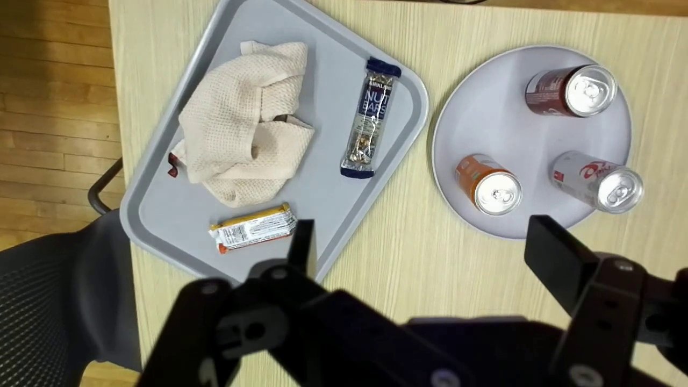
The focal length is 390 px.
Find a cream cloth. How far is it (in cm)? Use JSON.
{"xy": [239, 151], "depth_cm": 48.7}
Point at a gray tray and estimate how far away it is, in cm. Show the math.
Position in the image: (170, 210)
Opposite edges: (172, 98), (373, 201)
Size in the image = sqrt((373 - 172)^2 + (201 - 98)^2) = 226 px
Physical size ≈ 30.2 cm
Distance from the camera = focal length * physical size / size in the image = 390 * 30.2 / 226 = 52.1 cm
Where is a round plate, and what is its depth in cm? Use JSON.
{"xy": [488, 124], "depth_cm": 53.2}
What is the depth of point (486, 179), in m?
0.448
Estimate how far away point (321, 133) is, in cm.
54.2
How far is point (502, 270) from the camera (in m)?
0.591
